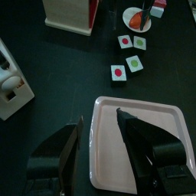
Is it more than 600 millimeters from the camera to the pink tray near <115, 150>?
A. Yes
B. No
B.
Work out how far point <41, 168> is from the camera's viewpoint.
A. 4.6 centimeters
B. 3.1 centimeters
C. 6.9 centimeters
C.
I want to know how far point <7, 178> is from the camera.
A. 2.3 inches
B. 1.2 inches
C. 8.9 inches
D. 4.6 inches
C.
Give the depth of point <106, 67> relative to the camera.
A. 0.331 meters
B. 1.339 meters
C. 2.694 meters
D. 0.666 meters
A.
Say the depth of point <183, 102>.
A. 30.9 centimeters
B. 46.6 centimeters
A.
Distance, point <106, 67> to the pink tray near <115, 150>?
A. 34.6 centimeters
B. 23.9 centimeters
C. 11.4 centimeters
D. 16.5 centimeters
D.
